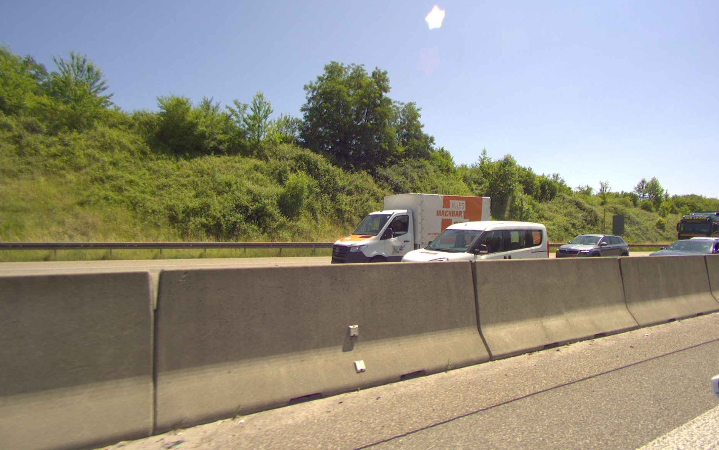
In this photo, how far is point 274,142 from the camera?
1403 inches

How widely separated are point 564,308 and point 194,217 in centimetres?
2142

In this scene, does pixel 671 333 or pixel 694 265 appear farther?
pixel 694 265

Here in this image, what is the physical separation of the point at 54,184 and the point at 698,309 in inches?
1151

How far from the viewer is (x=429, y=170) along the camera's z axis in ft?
125

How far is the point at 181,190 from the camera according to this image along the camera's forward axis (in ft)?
81.1

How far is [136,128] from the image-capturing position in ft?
104

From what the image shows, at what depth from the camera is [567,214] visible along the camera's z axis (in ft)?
142

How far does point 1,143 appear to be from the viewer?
11.4 metres

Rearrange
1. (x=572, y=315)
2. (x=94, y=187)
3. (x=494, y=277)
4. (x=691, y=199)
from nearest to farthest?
(x=494, y=277), (x=572, y=315), (x=94, y=187), (x=691, y=199)

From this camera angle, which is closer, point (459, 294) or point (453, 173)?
point (459, 294)

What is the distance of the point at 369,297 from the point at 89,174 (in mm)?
26369

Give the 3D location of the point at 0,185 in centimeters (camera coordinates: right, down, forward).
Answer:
(-1067, -114, 1135)

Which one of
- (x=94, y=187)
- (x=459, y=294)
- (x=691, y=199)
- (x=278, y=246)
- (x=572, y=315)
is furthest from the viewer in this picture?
(x=691, y=199)

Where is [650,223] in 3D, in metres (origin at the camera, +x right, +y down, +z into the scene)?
(40.70, -0.15, 52.43)

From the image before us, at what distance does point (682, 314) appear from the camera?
23.3 feet

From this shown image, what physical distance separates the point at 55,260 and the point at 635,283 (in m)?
18.2

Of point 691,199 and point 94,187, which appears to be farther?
point 691,199

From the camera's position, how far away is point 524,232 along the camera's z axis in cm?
1124

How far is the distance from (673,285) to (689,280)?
2.58 ft

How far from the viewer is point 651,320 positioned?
652 cm

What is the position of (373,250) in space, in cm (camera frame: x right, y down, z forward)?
(47, 81, 1217)

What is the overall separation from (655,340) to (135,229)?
75.5 feet
